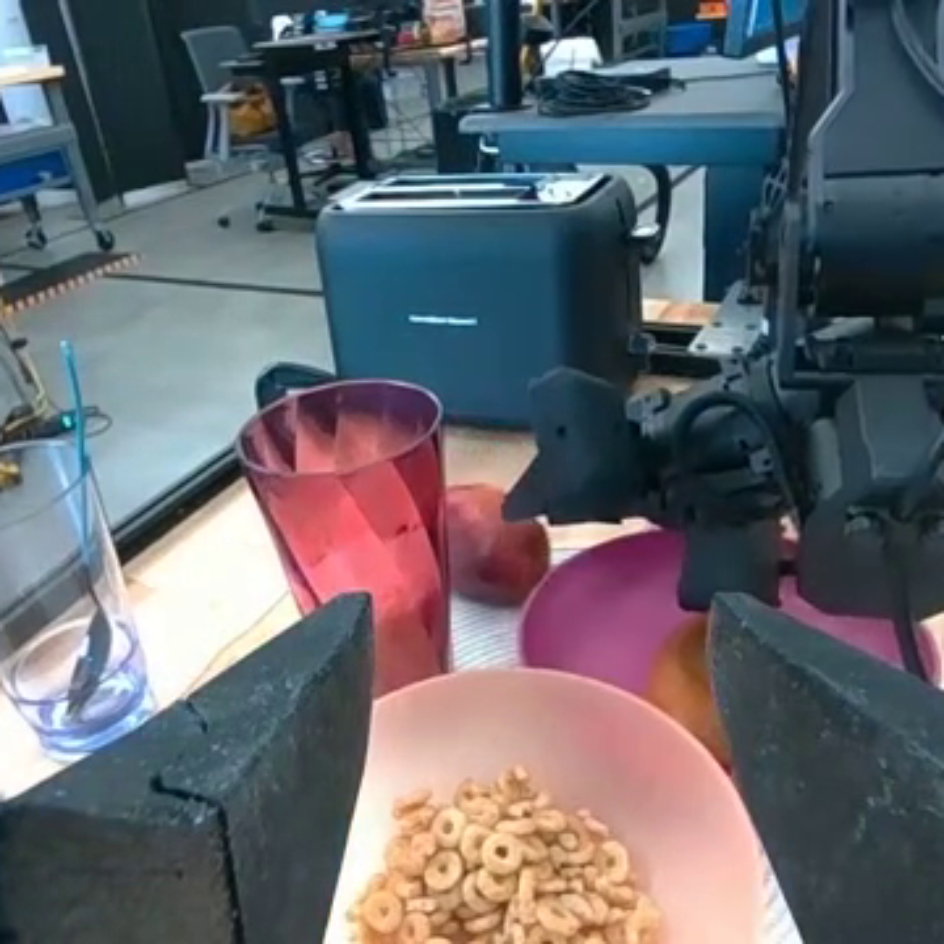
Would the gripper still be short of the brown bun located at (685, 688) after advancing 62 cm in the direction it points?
No

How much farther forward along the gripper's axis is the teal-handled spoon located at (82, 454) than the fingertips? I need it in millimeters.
282 mm

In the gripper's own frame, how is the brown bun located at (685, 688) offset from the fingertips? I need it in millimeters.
Right 93 mm, down 176 mm, forward 250 mm

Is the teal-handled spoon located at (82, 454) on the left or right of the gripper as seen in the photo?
Left

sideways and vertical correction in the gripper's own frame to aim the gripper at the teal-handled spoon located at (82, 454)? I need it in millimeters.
Left 192 mm, down 70 mm

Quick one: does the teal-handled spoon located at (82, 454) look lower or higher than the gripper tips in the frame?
Higher

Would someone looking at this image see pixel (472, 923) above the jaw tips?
No

